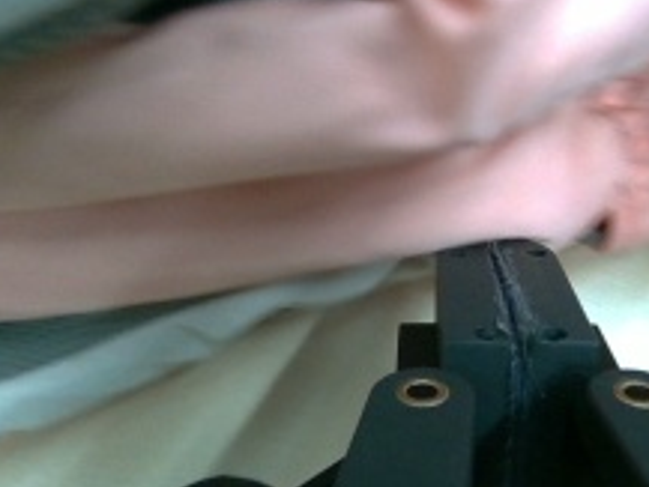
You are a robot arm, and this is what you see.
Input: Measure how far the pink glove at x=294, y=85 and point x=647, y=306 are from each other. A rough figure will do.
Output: 90 mm
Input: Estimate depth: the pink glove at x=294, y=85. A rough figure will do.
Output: 96 mm
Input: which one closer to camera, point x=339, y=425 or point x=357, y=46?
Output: point x=357, y=46
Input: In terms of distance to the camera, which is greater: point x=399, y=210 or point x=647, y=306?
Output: point x=647, y=306
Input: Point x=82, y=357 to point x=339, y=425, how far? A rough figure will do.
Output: 47 mm
